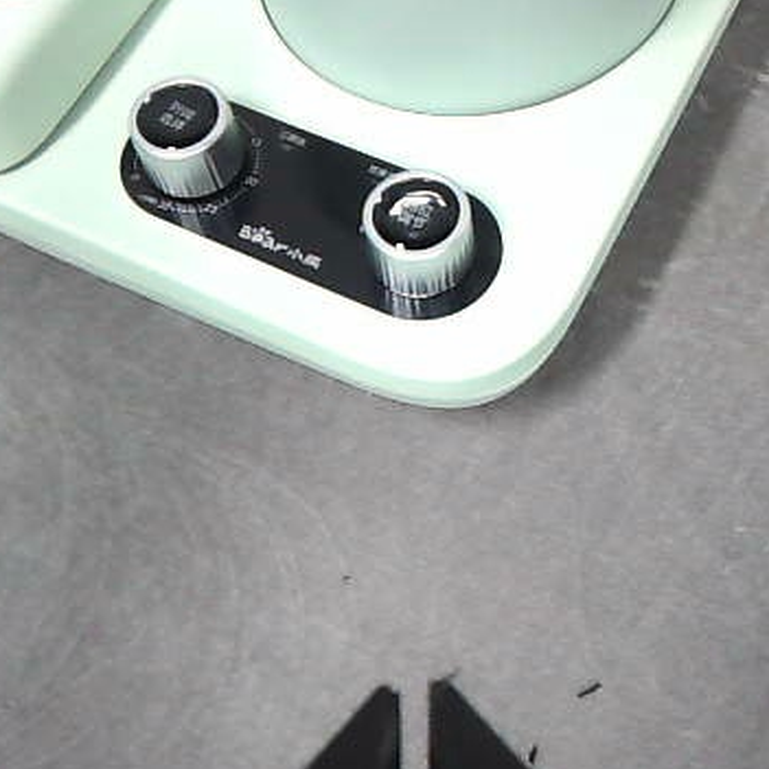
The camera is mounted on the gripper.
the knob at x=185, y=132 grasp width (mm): 32
